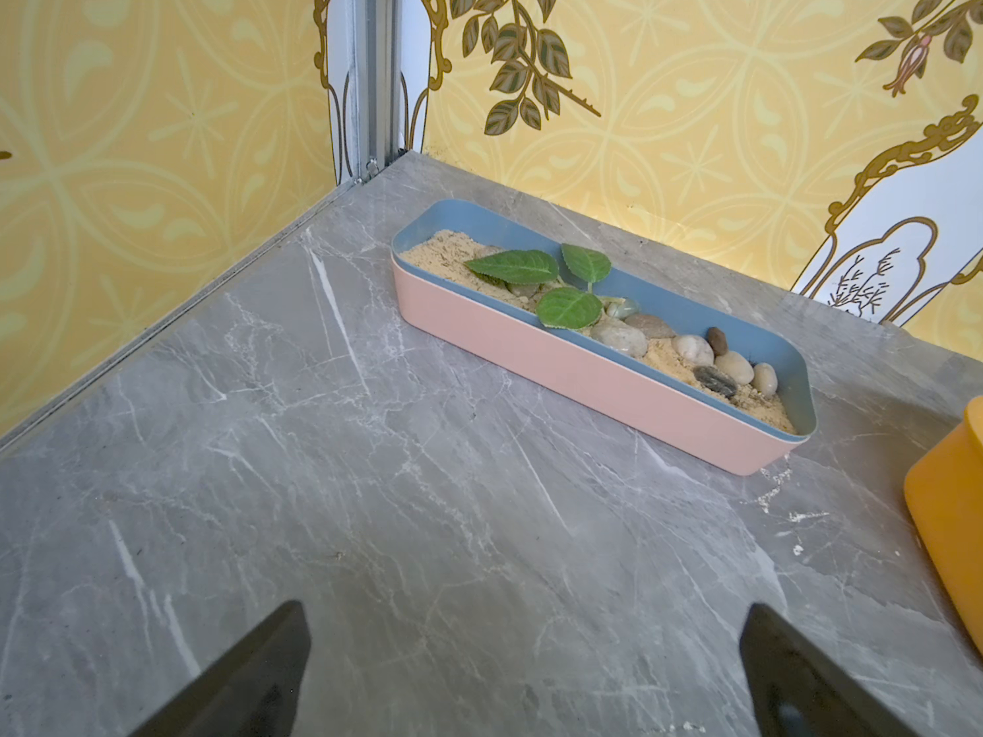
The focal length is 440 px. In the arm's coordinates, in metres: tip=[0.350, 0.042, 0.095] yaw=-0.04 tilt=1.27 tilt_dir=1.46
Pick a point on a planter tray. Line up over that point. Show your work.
Planter tray: pixel (590, 373)
Spot straight below the gripper: (461, 720)
Error right in the picture ~ 0.057 m
Error up in the picture ~ 0.150 m
Picture right, in the arm's axes = (cos(yaw), sin(yaw)) = (cos(-0.04), sin(-0.04)) = (0.999, -0.040)
Picture up, in the arm's axes = (-sin(yaw), cos(yaw)) = (0.040, 0.999)
Move = error right * picture right + error up * picture up = 0.057 * (0.999, -0.040) + 0.150 * (0.040, 0.999) = (0.063, 0.148) m
Goal = tip + move = (0.350, 0.042) + (0.063, 0.148) = (0.413, 0.190) m
Distance to move = sqrt(0.063**2 + 0.148**2) = 0.161 m
Lined up before moving (within 0.02 m)? 0.161 >= 0.02, so no
